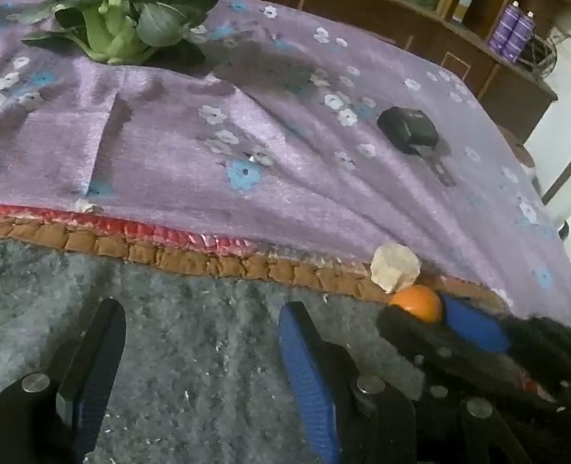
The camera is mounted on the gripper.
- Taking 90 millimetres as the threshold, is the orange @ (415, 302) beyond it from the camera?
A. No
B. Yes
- B
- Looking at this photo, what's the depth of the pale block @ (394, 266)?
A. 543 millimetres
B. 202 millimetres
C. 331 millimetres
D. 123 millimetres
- B
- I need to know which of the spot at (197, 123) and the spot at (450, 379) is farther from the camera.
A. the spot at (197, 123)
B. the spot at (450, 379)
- A
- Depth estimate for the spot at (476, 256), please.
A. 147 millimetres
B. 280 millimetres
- B
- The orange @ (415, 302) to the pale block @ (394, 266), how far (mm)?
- 24 millimetres
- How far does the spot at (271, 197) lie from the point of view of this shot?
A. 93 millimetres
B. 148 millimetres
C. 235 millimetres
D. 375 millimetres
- C
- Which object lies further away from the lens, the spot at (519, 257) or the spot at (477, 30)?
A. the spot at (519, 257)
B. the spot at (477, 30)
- B
